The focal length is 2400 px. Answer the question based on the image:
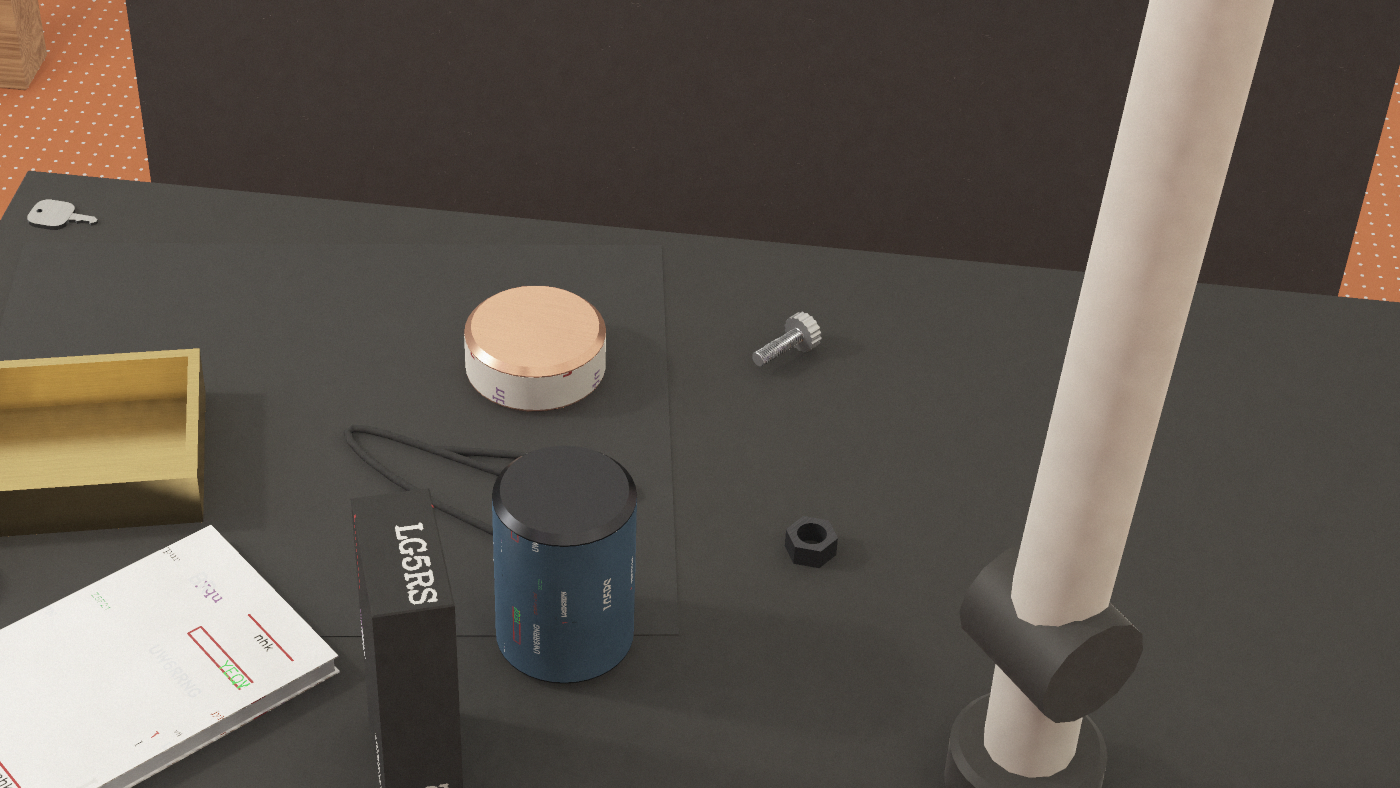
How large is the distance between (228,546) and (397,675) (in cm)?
24.3

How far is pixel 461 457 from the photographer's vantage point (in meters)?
1.392

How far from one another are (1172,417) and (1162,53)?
1.794 ft

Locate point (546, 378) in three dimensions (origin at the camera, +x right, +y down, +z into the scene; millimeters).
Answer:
(-90, -9, 1411)

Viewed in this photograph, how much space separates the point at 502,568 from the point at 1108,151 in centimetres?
74.5

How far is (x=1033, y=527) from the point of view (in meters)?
1.100

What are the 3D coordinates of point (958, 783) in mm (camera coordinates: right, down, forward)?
(129, 195, 1199)

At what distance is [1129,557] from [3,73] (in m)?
2.039

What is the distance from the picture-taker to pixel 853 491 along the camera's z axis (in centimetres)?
139.0

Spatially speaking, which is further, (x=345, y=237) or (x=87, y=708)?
(x=345, y=237)

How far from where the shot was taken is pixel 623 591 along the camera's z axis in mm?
1242

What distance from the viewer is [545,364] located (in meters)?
1.411

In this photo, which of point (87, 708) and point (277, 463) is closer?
point (87, 708)

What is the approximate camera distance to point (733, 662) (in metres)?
1.285

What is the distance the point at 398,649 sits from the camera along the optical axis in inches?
43.33

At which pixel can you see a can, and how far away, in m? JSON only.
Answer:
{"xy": [535, 348], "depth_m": 1.422}

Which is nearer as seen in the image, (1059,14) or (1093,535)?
(1093,535)

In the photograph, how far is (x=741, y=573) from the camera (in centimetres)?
133.6
